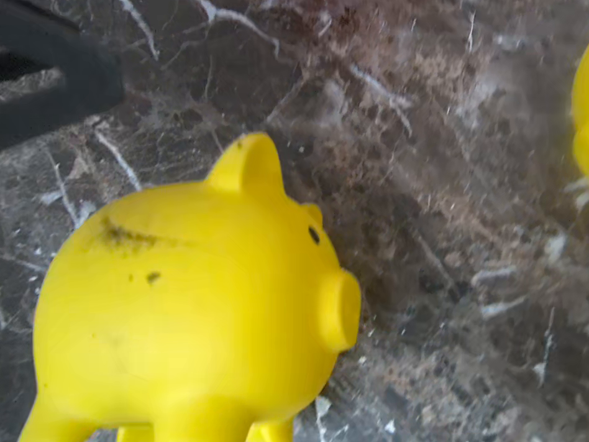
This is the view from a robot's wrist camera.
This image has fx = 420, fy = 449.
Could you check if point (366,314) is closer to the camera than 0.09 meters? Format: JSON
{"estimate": false}

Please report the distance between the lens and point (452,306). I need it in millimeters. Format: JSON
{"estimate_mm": 202}

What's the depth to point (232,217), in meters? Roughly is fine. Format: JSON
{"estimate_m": 0.16}

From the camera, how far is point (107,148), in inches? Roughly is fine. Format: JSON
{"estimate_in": 12}

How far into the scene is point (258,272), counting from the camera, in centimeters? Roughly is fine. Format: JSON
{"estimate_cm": 15}

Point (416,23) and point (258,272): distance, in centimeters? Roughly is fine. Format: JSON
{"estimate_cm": 19}

